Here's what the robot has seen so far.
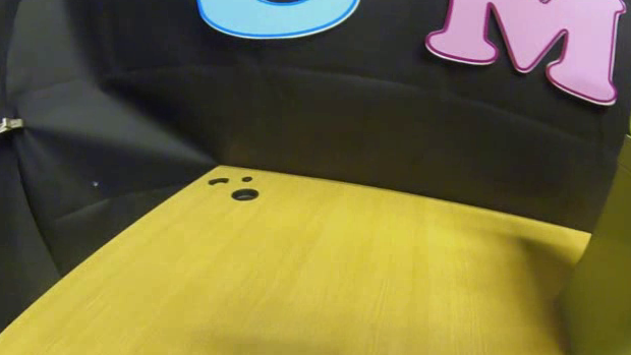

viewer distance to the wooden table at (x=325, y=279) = 15.9 inches
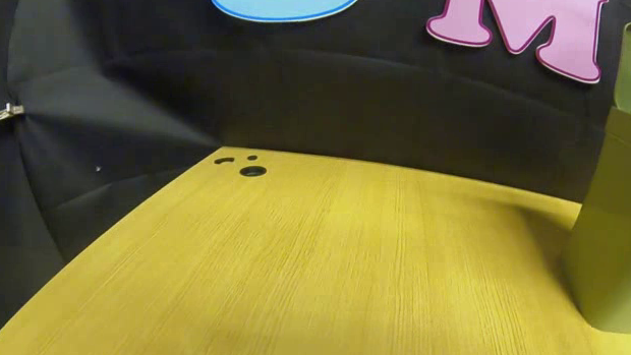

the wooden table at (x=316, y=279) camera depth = 14.1 inches
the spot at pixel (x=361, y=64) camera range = 22.8 inches
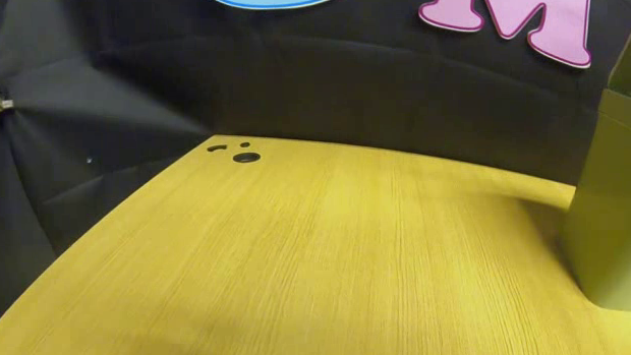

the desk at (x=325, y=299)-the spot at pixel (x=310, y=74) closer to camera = The desk at (x=325, y=299)
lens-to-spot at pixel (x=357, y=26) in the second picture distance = 21.2 inches
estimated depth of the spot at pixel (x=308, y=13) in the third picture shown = 21.1 inches
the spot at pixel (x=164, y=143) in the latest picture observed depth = 28.0 inches
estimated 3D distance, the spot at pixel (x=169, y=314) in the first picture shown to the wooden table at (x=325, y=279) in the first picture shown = 8.1 inches
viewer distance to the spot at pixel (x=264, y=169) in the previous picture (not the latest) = 26.4 inches
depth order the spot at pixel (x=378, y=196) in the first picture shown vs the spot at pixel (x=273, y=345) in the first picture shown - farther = The spot at pixel (x=378, y=196) in the first picture shown
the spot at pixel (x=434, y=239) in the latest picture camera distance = 16.4 inches
